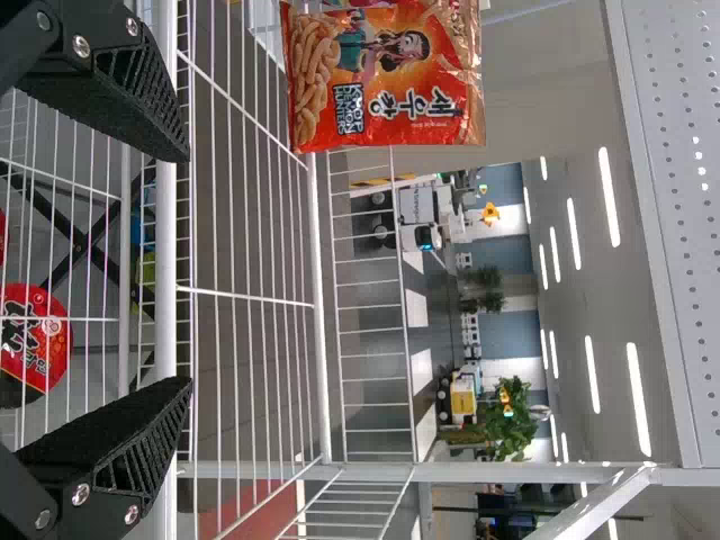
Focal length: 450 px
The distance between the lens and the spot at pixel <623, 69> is 45.4 cm.
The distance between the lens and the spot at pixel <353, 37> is 46.3 cm.
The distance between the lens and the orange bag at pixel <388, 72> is 46.1 cm.
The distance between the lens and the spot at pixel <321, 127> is 47.5 cm.
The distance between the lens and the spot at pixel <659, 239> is 42.2 cm.
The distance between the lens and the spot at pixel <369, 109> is 47.1 cm.
